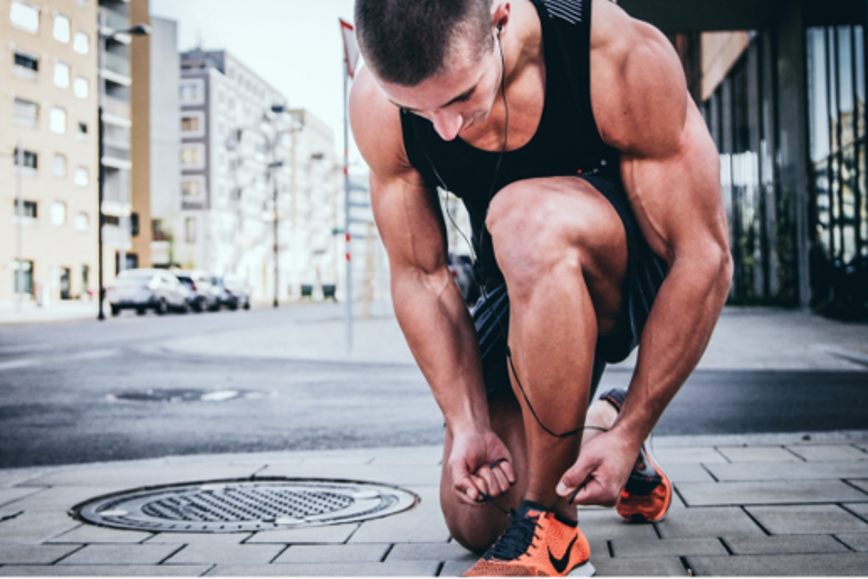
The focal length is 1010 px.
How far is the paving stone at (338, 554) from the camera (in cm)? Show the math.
Edges: (280, 554), (385, 551)
Actual size ~ 25.4 cm
Apparent size = sqrt((385 - 280)**2 + (554 - 551)**2) = 105 px
Depth = focal length * actual size / apparent size = 1010 * 25.4 / 105 = 244.3 cm
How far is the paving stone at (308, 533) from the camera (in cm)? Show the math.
Edges: (245, 541), (354, 532)
Actual size ~ 28.9 cm
Apparent size = sqrt((354 - 245)**2 + (541 - 532)**2) = 109 px
Depth = focal length * actual size / apparent size = 1010 * 28.9 / 109 = 267.8 cm
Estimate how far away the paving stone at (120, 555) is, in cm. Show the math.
Edges: (59, 563), (181, 543)
Actual size ~ 30.6 cm
Apparent size = sqrt((181 - 59)**2 + (563 - 543)**2) = 124 px
Depth = focal length * actual size / apparent size = 1010 * 30.6 / 124 = 249.2 cm
